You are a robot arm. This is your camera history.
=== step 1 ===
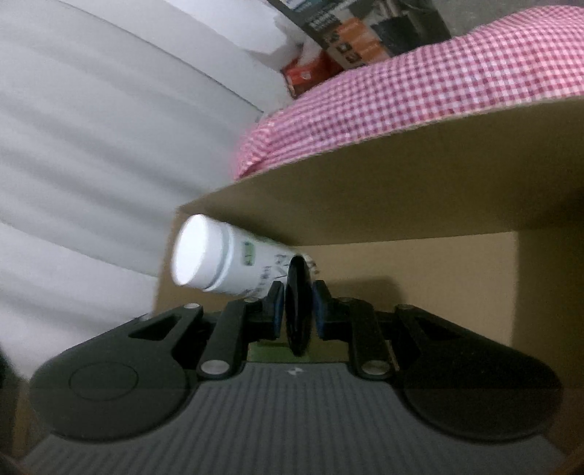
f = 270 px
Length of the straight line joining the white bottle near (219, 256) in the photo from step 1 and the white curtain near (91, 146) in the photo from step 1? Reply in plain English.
A string stretched from the white bottle near (219, 256) in the photo from step 1 to the white curtain near (91, 146) in the photo from step 1 would measure 105.8 centimeters.
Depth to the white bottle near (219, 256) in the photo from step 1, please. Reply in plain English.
The depth of the white bottle near (219, 256) in the photo from step 1 is 15.3 centimeters.
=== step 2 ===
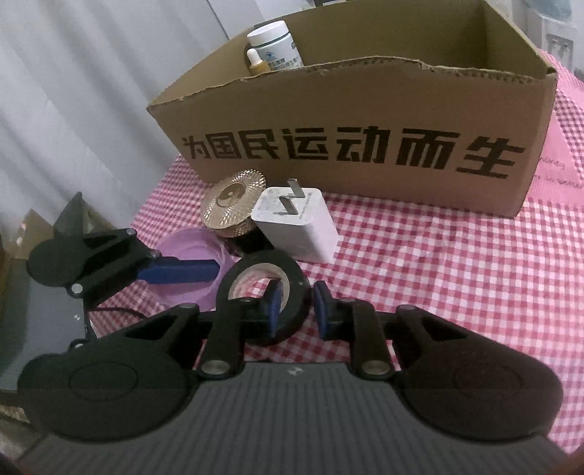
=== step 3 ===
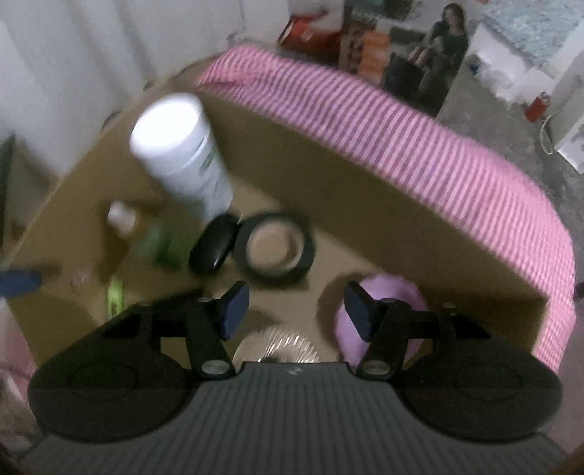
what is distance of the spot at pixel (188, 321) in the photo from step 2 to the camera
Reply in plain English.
The spot at pixel (188, 321) in the photo from step 2 appears at a camera distance of 7.6 centimeters.
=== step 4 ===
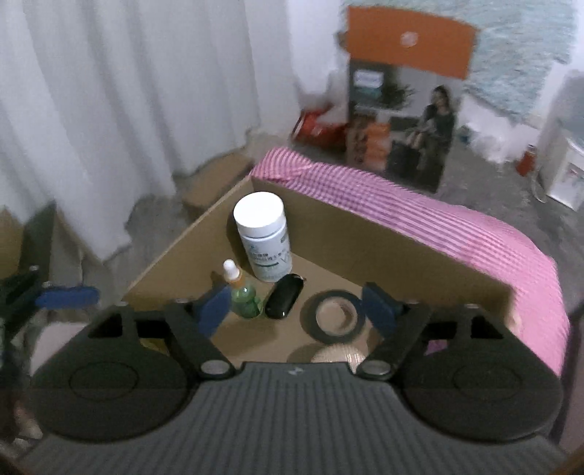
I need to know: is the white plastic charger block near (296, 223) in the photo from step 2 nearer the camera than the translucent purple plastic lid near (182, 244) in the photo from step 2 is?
yes
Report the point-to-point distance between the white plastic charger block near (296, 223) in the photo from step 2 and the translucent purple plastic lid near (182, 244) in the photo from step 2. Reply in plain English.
As the crow flies, the white plastic charger block near (296, 223) in the photo from step 2 to the translucent purple plastic lid near (182, 244) in the photo from step 2 is 14.2 centimeters.
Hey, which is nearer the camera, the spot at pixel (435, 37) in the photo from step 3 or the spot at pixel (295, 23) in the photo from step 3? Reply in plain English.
Checking the spot at pixel (435, 37) in the photo from step 3 against the spot at pixel (295, 23) in the photo from step 3, the one with less depth is the spot at pixel (435, 37) in the photo from step 3.
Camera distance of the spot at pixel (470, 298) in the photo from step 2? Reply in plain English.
The depth of the spot at pixel (470, 298) in the photo from step 2 is 15.0 centimeters.
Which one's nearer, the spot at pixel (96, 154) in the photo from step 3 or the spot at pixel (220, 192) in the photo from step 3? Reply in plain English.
From the camera's viewpoint, the closer of the spot at pixel (96, 154) in the photo from step 3 and the spot at pixel (220, 192) in the photo from step 3 is the spot at pixel (96, 154) in the photo from step 3.
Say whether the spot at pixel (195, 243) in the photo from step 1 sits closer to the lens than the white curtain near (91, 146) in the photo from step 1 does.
yes
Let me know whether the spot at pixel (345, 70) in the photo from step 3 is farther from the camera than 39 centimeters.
yes
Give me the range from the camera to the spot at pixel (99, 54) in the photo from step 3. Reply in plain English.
The distance from the camera to the spot at pixel (99, 54) in the photo from step 3 is 65.2 centimeters.
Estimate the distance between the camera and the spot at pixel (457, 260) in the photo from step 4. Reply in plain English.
From the lens, the spot at pixel (457, 260) in the photo from step 4 is about 22.9 centimeters away.
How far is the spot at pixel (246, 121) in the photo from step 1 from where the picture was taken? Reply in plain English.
Seen from the camera, the spot at pixel (246, 121) in the photo from step 1 lies at a depth of 133.3 centimeters.
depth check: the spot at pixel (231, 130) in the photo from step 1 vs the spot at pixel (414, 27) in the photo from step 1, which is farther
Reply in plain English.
When the spot at pixel (231, 130) in the photo from step 1 and the spot at pixel (414, 27) in the photo from step 1 are compared by camera distance, the farther is the spot at pixel (231, 130) in the photo from step 1.
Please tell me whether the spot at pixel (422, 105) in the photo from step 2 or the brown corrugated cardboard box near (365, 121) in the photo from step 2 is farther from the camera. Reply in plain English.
Of the spot at pixel (422, 105) in the photo from step 2 and the brown corrugated cardboard box near (365, 121) in the photo from step 2, the one sitting further away is the brown corrugated cardboard box near (365, 121) in the photo from step 2.
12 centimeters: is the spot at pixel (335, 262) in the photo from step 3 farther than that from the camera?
yes
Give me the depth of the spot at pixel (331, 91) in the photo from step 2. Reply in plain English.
The camera sees the spot at pixel (331, 91) in the photo from step 2 at a depth of 14.3 centimeters.
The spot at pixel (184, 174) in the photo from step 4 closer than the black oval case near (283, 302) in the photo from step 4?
no
